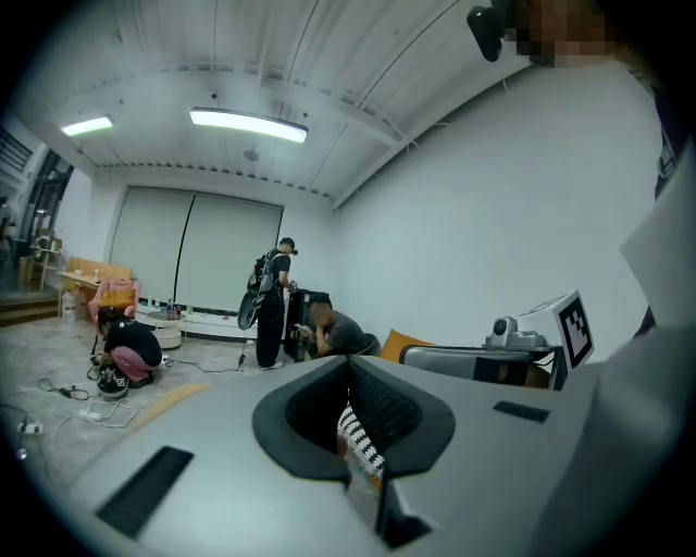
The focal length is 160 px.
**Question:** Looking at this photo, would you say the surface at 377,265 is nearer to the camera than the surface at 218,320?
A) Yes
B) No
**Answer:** A) Yes

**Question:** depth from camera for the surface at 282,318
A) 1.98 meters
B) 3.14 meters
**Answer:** A) 1.98 meters

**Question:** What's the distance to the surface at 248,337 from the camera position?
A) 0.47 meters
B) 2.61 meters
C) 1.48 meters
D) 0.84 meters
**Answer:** B) 2.61 meters

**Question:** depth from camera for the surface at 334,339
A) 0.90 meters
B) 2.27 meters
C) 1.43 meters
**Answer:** C) 1.43 meters

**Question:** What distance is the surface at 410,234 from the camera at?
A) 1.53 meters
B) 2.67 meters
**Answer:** A) 1.53 meters

